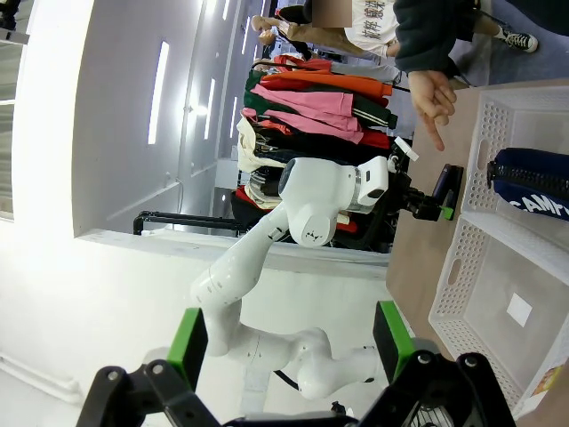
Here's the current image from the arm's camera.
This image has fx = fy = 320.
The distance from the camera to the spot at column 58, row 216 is 1.71 m.
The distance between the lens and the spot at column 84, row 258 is 1.78 m.
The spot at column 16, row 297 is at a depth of 1.82 m.
